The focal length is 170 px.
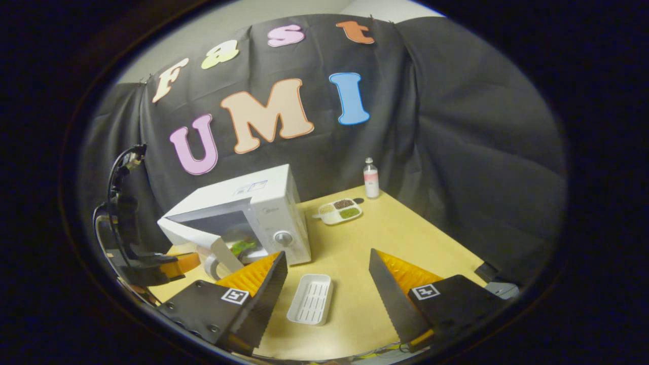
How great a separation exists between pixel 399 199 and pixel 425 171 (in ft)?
0.866

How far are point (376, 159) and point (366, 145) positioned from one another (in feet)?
0.341

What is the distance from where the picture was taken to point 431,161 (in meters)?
0.782

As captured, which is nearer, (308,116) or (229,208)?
(229,208)

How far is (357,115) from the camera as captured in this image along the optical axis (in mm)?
675

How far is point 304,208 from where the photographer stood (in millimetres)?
733

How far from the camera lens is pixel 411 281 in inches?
3.12

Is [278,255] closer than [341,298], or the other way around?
[278,255]

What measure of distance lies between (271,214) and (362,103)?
67.1 centimetres

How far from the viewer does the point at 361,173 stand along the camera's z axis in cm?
79.5

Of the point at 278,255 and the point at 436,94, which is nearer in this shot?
the point at 278,255

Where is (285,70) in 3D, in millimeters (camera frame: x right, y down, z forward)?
(-172, -582, 517)

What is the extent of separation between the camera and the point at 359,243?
45.8 centimetres

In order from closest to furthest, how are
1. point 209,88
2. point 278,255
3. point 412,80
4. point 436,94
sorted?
point 278,255 < point 209,88 < point 436,94 < point 412,80

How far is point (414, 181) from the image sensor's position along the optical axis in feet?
2.927

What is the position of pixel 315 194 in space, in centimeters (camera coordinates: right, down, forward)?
(-4.6, 3.8, 79.2)

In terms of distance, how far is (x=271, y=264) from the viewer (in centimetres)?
11.5

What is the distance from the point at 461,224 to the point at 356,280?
803 millimetres

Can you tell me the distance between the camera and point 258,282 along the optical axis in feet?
0.278

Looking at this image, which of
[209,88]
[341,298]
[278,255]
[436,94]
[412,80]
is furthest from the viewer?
[412,80]

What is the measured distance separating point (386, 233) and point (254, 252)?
1.368 feet

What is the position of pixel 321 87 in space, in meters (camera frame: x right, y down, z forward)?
(-0.014, -0.490, 0.583)

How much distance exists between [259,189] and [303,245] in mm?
193
